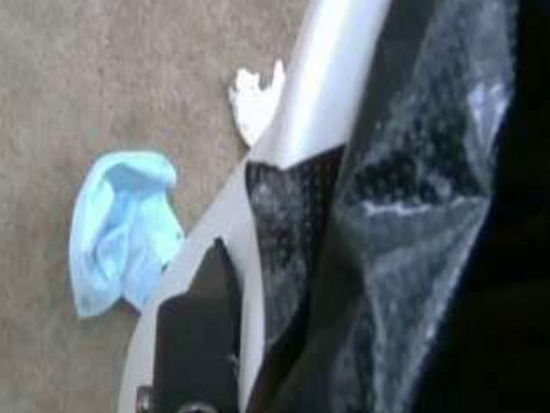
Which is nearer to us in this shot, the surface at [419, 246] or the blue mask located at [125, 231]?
Should be the surface at [419, 246].
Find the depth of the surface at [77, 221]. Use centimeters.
I'd estimate 37.5 centimeters.
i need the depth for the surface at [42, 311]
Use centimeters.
Maybe 38.5 centimeters.
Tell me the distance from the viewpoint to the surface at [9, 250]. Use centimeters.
Looks like 38.5 centimeters.
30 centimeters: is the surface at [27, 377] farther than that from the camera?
Yep.
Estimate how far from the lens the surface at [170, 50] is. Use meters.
Around 0.547 meters.
